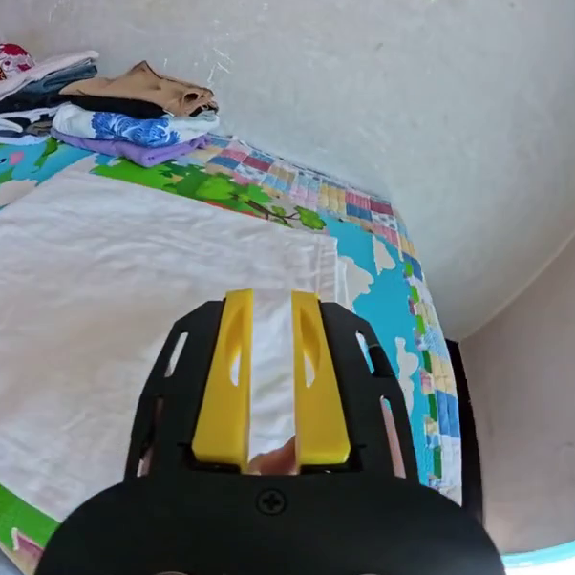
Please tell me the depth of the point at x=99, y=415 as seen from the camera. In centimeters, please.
20.7
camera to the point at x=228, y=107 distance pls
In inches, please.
32.7
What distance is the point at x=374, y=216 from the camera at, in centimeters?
81.9
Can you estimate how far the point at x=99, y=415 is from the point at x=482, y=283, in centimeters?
159.5
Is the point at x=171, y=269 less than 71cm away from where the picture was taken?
yep
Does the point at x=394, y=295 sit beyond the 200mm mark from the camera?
yep
